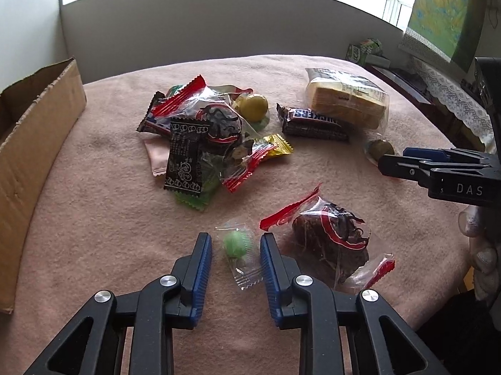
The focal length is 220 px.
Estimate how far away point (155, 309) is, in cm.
6.2
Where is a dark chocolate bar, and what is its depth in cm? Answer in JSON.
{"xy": [298, 121], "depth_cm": 19.1}
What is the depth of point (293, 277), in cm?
7.9
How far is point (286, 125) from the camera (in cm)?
19.1
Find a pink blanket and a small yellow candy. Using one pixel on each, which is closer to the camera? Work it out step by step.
Pink blanket: at (106, 226), depth ≈ 12.7 cm
Small yellow candy: at (251, 107), depth ≈ 19.7 cm
Compare the depths: 12.7 < 19.7
Closer: pink blanket
